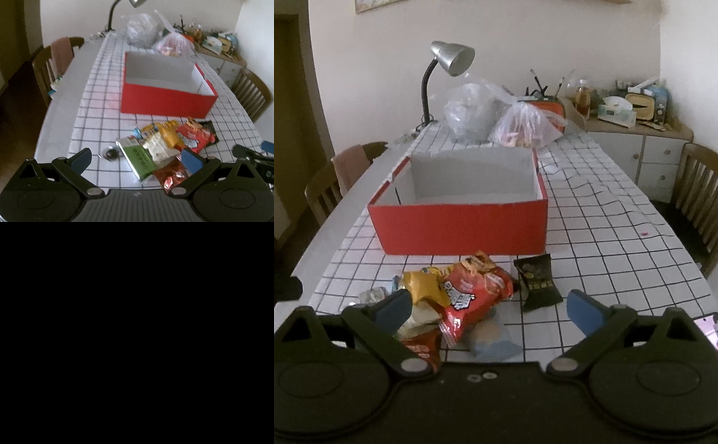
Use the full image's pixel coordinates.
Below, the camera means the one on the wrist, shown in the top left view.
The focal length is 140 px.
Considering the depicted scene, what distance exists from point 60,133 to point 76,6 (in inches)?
42.66

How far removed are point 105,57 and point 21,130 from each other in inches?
50.25

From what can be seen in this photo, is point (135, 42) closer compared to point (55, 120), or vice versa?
point (55, 120)

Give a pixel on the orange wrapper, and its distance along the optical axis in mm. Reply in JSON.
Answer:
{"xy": [174, 177], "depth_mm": 257}

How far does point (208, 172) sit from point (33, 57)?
10.352 ft

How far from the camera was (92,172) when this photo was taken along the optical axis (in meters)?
0.28

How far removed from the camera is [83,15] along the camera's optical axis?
92.5 centimetres

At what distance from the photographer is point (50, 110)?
0.39 meters

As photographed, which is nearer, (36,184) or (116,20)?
(36,184)

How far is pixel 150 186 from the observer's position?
0.910ft

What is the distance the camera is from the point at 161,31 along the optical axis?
79.6 cm

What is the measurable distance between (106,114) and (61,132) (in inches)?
5.48

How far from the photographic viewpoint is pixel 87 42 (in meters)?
0.81

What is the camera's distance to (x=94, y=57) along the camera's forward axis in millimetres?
656

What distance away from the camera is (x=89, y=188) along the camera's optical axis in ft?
0.20

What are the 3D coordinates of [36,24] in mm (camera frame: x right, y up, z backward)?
(-1874, 1639, -1838)

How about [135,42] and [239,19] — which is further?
[239,19]

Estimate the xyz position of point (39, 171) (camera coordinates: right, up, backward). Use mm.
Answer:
(-57, -35, -65)
